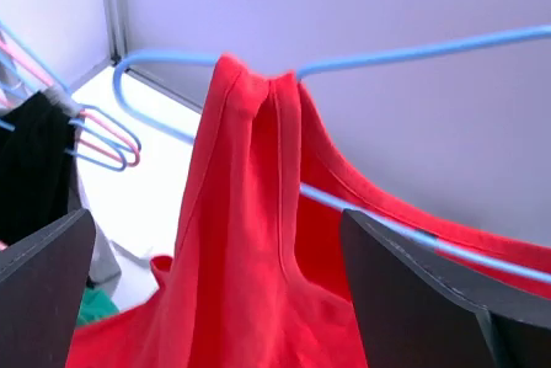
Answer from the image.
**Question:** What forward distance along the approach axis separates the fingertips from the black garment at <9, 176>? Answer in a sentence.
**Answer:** Along the gripper's pointing direction, the black garment at <9, 176> lies ahead of the fingertips by 216 mm.

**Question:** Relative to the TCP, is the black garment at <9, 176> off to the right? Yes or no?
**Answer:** No.

